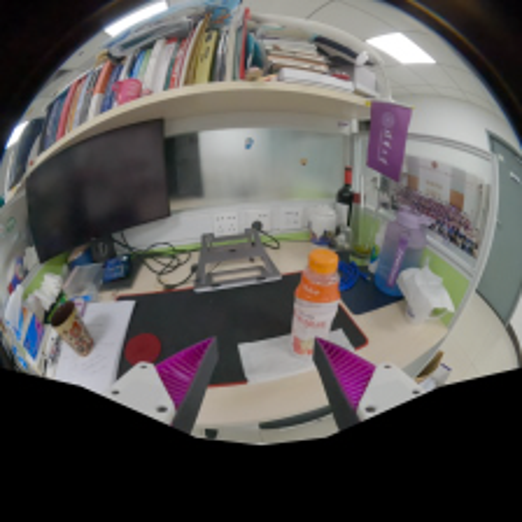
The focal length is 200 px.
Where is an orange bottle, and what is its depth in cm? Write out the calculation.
Position in the image: (315, 301)
Edges: (294, 299), (336, 302)
Size in the image = √((336 − 294)² + (302 − 299)²) = 42 px
Actual size ≈ 5.7 cm
Depth = focal length × actual size ÷ size in the image = 200 × 5.7 ÷ 42 = 27.1 cm
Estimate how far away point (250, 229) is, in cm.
66.7
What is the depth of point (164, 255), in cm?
67.7
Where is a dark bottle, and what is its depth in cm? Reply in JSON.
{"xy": [350, 210], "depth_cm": 67.2}
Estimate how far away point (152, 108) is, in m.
0.318
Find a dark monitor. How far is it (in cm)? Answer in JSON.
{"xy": [99, 187], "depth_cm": 41.9}
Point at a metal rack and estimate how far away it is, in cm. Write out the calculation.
Position in the image: (236, 257)
Edges: (197, 264), (266, 253)
Size in the image = √((266 − 197)² + (264 − 253)²) = 70 px
Actual size ≈ 20.2 cm
Depth = focal length × actual size ÷ size in the image = 200 × 20.2 ÷ 70 = 57.7 cm
